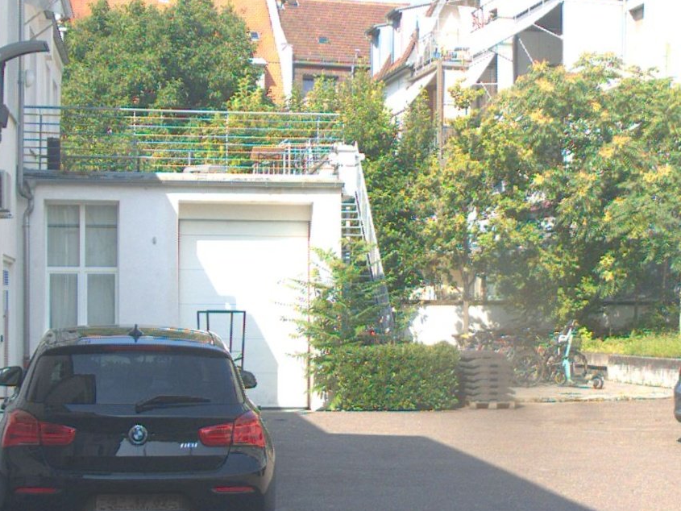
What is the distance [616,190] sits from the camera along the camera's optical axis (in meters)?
33.0

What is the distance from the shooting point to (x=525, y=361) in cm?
2695

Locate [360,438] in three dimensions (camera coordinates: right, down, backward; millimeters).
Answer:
(265, 2247, -16762)

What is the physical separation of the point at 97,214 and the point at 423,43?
3071 centimetres

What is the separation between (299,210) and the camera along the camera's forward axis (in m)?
24.4

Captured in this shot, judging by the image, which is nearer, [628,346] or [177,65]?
[628,346]

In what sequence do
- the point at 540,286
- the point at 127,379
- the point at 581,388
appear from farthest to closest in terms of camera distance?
the point at 540,286
the point at 581,388
the point at 127,379

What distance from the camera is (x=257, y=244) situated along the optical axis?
80.0 ft

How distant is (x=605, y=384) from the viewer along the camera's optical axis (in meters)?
26.9

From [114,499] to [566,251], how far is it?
25657mm

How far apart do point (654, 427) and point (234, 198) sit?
8.77 metres

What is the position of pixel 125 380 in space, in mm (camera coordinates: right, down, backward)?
(-1248, 687, -7548)

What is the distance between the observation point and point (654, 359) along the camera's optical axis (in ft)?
88.9

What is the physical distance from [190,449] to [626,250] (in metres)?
24.7

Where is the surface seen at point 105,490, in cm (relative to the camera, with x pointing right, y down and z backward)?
(-133, 127, -738)

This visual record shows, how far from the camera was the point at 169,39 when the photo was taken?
52.6 metres

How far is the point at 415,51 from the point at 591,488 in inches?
1684

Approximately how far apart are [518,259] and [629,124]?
442cm

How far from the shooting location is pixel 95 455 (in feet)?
24.2

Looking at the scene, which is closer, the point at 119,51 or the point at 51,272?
the point at 51,272

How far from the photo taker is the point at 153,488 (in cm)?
740

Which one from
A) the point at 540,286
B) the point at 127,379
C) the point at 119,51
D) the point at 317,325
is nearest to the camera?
the point at 127,379
